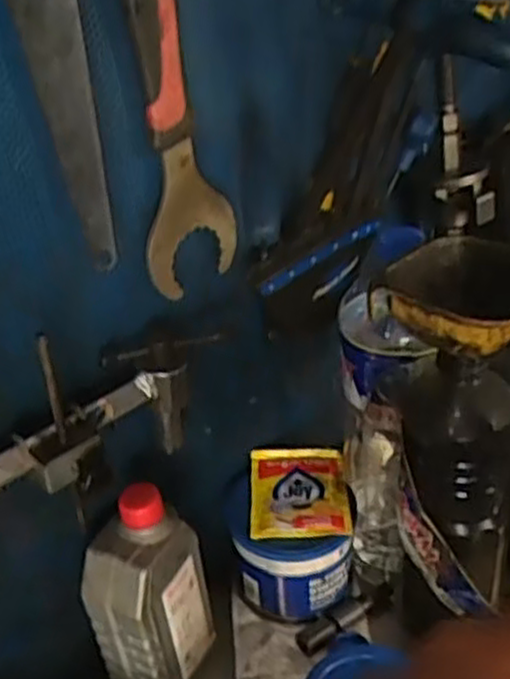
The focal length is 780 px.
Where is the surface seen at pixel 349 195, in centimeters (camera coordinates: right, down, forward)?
(6.9, -10.6, 59.4)

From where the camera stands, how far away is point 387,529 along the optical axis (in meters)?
0.684

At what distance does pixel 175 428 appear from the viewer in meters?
0.565

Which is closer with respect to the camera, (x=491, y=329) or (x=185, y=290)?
(x=491, y=329)

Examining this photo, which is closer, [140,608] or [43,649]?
[140,608]

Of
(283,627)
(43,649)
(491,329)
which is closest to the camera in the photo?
(491,329)

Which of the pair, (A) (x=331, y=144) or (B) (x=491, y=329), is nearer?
(B) (x=491, y=329)

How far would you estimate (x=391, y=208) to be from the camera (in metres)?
0.659

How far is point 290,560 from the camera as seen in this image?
0.597 meters

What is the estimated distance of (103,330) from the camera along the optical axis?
51.6 cm

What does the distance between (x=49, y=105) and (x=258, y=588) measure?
40.9 cm

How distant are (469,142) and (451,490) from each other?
0.348 m

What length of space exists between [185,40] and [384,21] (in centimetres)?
12.6

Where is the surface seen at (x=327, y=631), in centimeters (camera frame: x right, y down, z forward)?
(5.9, 23.7, 62.7)

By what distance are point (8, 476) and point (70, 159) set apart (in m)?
0.191

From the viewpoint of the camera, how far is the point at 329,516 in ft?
2.012

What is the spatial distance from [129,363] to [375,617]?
1.017 feet

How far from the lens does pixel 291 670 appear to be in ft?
1.978

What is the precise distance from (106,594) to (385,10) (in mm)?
413

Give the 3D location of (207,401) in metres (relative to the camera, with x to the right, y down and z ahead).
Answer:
(-0.038, 0.050, 0.619)

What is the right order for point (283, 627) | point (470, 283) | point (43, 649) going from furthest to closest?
1. point (283, 627)
2. point (43, 649)
3. point (470, 283)

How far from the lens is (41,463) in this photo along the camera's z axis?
0.461 m

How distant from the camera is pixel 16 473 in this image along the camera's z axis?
466mm
